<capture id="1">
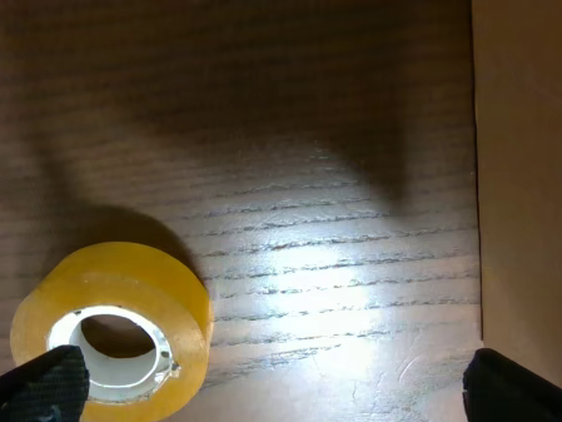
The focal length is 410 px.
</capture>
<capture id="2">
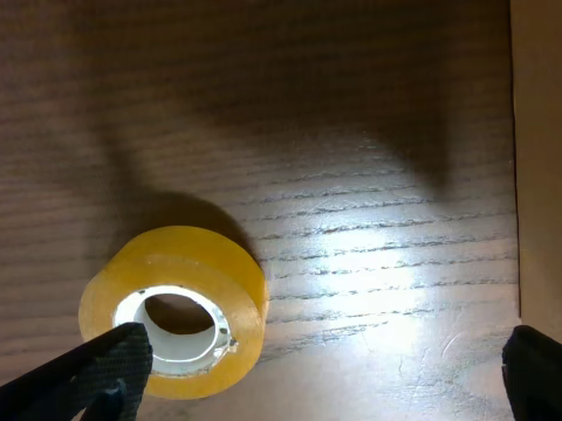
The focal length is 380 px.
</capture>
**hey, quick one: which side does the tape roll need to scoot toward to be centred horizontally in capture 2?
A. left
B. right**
B.

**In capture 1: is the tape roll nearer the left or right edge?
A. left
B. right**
A.

